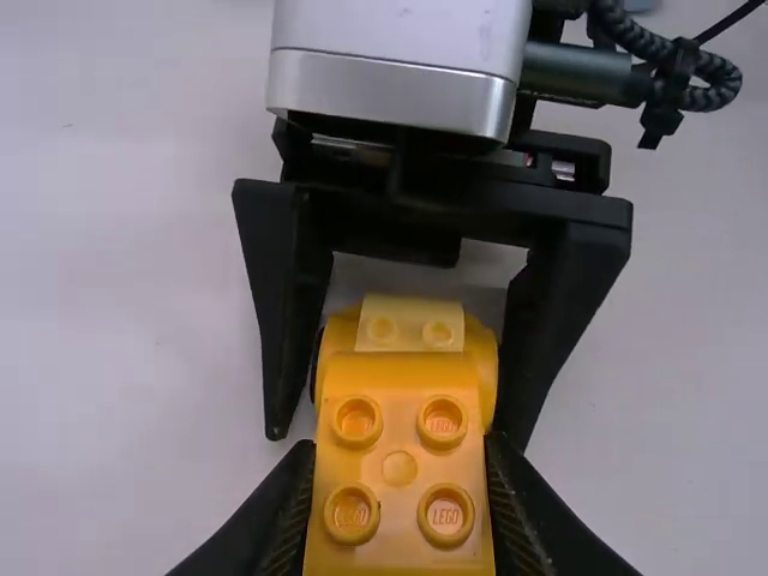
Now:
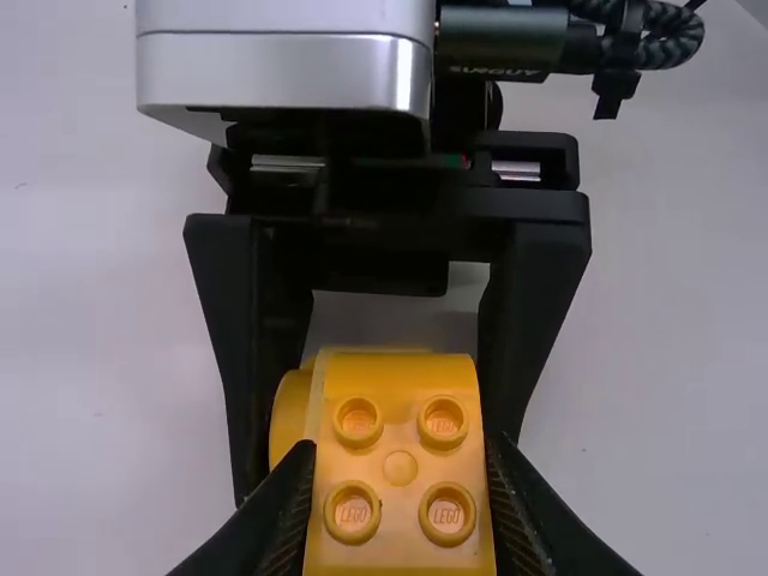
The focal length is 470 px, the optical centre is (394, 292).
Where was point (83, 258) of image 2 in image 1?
[140, 206]
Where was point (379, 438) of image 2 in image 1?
moved
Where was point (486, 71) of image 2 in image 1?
moved
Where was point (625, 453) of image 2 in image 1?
[638, 419]
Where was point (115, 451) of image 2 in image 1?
[182, 385]
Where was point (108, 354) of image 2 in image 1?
[170, 298]
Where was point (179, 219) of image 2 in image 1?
[230, 176]
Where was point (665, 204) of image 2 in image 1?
[687, 201]
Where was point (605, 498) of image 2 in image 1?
[619, 455]
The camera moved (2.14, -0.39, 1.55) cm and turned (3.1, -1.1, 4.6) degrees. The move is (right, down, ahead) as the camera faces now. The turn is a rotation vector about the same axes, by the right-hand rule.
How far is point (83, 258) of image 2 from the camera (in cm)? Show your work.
Same point in image 1: (140, 206)
Lens distortion: small
Corrected for the turn = (140, 206) rotated by (-3.1, 1.1, -4.6) degrees = (148, 253)
Disparity in x = 148 − 83 = 65 px
Pixels from centre = 148 − 394 = -246 px
Depth = (focal length × move right − pixels from centre × move ahead) / disparity = (470 × 2.14 − (-246) × 1.55) / 65 = (1005.8 − (-381.3)) / 65 = 1387.1 / 65 = 21.3 cm
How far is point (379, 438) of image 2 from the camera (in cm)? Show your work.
Same point in image 1: it moved, so can't triangulate
Depth ≈ 8.9 cm
